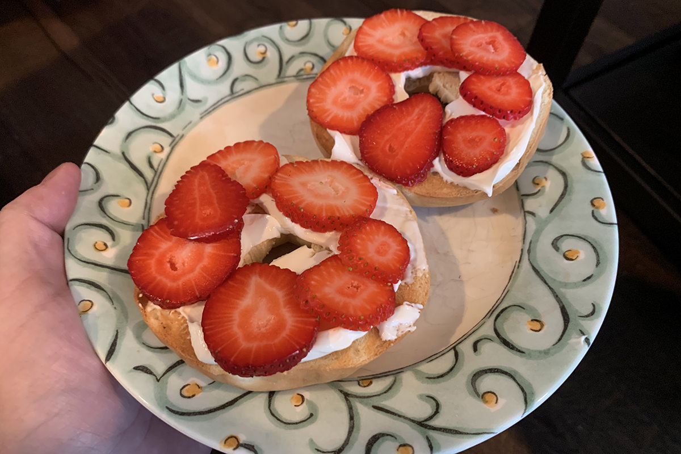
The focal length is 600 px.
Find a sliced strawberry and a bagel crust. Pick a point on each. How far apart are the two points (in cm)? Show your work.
Sliced strawberry: pixel (258, 322), depth ≈ 19.9 cm
Bagel crust: pixel (302, 371), depth ≈ 20.9 cm
Gap in the image plane ≈ 2.3 cm
Depth gap = 20.9 − 19.9 = 1.0 cm
Straight-line distance = √(gap in the image plane² + depth gap²) = √(2.3² + 1.0²) = 2.5 cm
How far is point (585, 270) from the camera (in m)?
0.237
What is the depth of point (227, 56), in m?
0.303
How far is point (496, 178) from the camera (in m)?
0.241
